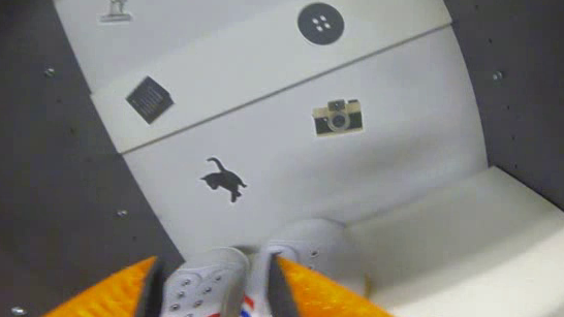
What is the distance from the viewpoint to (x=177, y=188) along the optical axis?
0.998ft

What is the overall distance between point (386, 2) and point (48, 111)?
29.8 cm

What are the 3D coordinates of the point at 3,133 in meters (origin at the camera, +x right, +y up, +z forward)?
(-0.182, 0.014, 0.169)

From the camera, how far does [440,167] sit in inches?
11.78

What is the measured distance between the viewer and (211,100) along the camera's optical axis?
0.277m

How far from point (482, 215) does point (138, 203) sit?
0.300m

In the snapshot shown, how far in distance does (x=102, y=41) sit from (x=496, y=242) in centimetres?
37.3

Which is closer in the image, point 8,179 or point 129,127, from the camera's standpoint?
point 8,179

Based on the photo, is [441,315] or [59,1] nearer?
[441,315]

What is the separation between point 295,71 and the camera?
0.270m

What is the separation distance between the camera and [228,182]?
301 mm

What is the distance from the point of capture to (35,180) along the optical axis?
7.39 inches

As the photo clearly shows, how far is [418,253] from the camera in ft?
0.750

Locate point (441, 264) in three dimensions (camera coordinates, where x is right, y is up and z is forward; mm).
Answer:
(113, -85, 207)

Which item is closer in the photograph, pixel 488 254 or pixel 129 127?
pixel 488 254

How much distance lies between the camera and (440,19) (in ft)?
0.830

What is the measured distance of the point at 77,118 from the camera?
0.820 feet

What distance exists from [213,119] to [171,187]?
86 millimetres

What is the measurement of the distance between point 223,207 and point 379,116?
0.553 feet

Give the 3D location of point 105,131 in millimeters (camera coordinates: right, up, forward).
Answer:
(-163, 26, 284)

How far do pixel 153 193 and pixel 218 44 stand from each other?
0.558 ft
